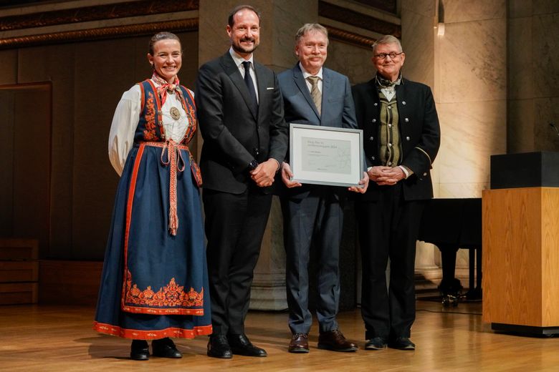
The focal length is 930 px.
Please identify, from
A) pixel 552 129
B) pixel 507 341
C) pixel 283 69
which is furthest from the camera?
pixel 552 129

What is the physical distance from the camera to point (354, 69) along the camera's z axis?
9383 mm

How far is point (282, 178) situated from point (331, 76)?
66 centimetres

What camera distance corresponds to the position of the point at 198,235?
179 inches

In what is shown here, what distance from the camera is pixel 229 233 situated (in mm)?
4664

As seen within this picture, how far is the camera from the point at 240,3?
7953mm

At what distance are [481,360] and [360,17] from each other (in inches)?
216

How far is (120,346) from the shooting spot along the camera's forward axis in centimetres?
503

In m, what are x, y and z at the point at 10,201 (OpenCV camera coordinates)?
(-2.90, 0.17, 9.98)

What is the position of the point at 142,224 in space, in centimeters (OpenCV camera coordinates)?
(-65, 19, 440)

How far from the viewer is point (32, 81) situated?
365 inches

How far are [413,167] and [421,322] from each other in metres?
2.00

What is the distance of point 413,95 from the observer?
517 centimetres

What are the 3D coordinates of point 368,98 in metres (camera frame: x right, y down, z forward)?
(0.49, -0.49, 5.15)

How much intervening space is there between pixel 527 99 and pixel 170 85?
692cm

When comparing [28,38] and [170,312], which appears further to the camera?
[28,38]

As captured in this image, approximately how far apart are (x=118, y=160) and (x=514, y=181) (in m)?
2.72

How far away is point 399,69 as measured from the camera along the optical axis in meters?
5.17

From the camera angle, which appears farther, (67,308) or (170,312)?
(67,308)

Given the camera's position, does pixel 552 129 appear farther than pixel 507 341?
Yes

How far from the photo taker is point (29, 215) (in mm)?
9805

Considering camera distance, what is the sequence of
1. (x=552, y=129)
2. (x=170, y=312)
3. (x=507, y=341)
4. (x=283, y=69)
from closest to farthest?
(x=170, y=312) < (x=507, y=341) < (x=283, y=69) < (x=552, y=129)

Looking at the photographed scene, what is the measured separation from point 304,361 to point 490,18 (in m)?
7.26
